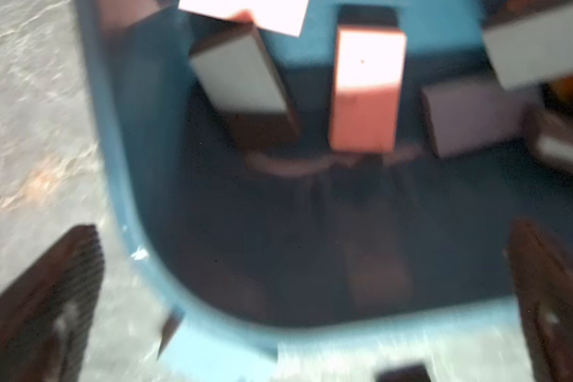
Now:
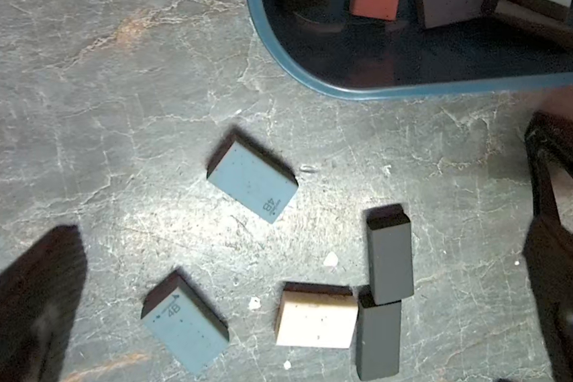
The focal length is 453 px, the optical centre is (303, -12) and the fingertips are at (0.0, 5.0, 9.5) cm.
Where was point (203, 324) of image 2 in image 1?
out of view
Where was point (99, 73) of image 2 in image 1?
[11, 238]
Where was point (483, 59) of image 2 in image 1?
[523, 211]
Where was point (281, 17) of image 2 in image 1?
[234, 161]
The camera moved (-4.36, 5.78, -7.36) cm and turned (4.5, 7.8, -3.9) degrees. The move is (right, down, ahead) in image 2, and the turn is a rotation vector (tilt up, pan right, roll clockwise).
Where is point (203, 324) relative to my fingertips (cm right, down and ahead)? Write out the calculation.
Same point in image 1: out of view, so can't triangulate
Depth ≈ 24.3 cm
Right of the camera ≈ -5.4 cm
Down from the camera ≈ 16.9 cm
Offset = (right, down, depth) - fingertips = (-5.4, 16.9, 24.3) - (0.0, 5.0, 9.5) = (-5.4, 11.9, 14.8) cm
Between the fingers? no
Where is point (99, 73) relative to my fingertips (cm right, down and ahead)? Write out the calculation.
Same point in image 1: (11, 238)
Lens distortion: small
With the camera's turn undone = (11, 238) rotated by (-4.5, -7.8, 3.9) degrees = (-125, 292)
Shift in x = -125 - 99 = -224 px
Pixels from centre = -125 - 303 = -428 px
Depth = (focal length * move right - pixels from centre * move ahead) / shift = (453 * (-4.36) - (-428) * (-7.36)) / (-224) = (-1975.08 - 3150.08) / (-224) = -5125.16 / (-224) = 22.9 cm
Right of the camera ≈ -10.3 cm
Down from the camera ≈ 4.0 cm
Offset = (right, down, depth) - fingertips = (-10.3, 4.0, 22.9) - (0.0, 5.0, 9.5) = (-10.3, -1.0, 13.4) cm
Between the fingers? no
